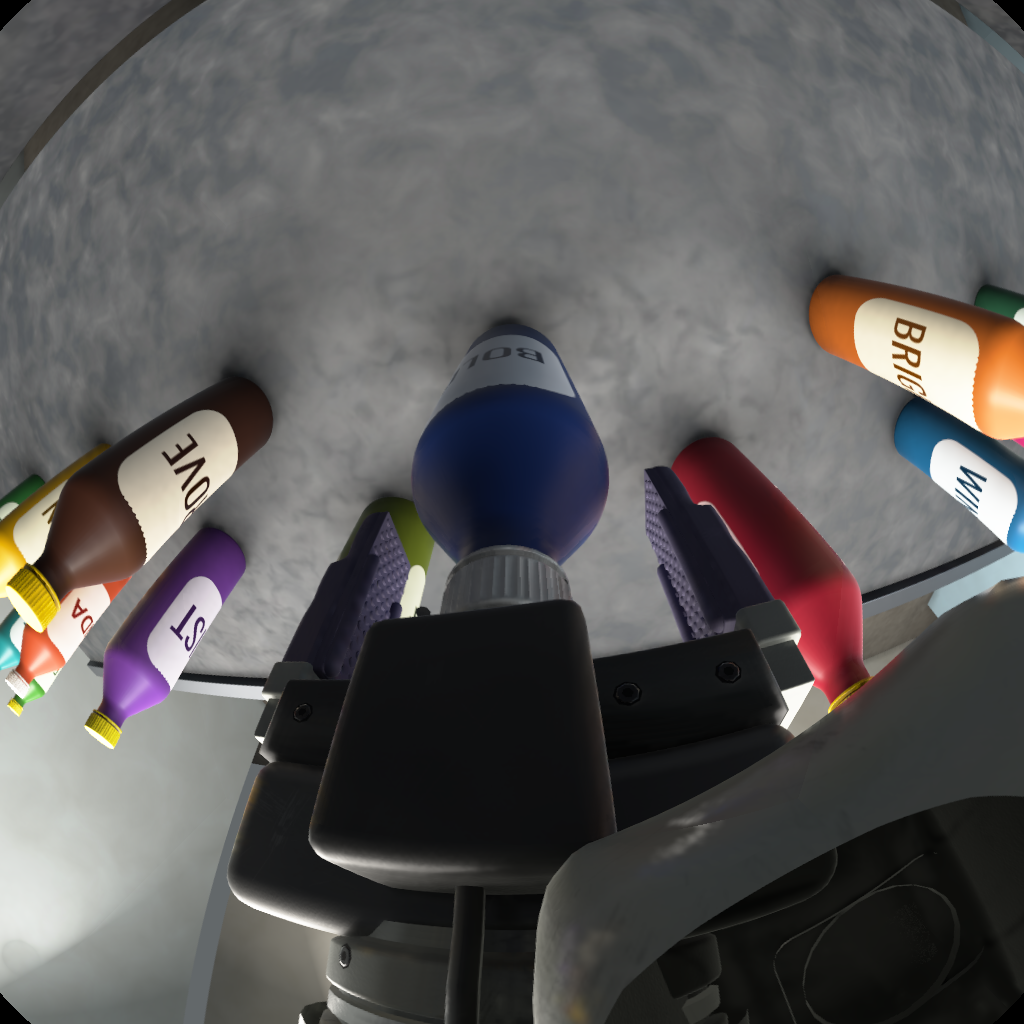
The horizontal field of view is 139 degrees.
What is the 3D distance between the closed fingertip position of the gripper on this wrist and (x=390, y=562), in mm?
50

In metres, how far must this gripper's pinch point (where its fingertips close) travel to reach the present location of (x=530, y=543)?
0.05

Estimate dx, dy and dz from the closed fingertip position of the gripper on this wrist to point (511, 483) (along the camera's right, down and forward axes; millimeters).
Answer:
(-3, -11, -42)

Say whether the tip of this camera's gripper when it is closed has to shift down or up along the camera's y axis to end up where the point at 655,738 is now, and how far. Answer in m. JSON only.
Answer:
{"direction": "down", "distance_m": 0.031}

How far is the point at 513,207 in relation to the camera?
24.4 centimetres

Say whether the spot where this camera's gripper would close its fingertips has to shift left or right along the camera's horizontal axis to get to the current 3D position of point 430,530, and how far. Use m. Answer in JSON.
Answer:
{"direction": "left", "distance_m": 0.031}

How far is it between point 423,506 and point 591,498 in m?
0.06

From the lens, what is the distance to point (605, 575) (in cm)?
41.9

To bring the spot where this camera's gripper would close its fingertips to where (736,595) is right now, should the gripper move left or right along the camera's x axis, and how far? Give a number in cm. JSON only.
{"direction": "right", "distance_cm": 4.9}

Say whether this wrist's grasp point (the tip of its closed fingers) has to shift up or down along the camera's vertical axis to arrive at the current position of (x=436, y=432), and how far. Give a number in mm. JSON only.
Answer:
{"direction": "up", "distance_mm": 29}

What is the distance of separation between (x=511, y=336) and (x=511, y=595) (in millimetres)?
188

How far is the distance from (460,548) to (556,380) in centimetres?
8.2

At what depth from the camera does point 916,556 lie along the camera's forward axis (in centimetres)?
41.6

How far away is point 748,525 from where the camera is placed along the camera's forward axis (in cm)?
23.6

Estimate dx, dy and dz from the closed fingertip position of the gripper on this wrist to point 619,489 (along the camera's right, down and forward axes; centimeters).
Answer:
(9.2, -2.3, 20.7)

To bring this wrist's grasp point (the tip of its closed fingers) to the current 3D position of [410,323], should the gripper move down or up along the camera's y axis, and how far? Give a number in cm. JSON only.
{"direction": "up", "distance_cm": 14.5}

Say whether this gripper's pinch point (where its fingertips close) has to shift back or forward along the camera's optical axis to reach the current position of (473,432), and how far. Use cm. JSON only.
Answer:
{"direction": "back", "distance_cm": 3.1}

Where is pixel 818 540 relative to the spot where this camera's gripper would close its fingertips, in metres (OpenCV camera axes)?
(0.178, 0.013, 0.046)

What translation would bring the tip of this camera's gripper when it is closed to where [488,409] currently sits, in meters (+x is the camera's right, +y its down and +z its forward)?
(-0.010, -0.035, -0.029)

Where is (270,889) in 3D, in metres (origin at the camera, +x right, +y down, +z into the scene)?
(-0.037, 0.057, 0.038)
